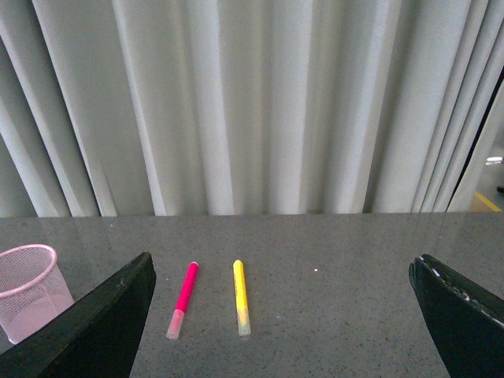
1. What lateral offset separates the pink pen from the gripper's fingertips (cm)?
Left by 11.0cm
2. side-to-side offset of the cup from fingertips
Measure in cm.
Left by 25.6cm
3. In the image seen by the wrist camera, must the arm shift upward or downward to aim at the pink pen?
Down
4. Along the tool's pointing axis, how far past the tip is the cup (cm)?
17.2cm
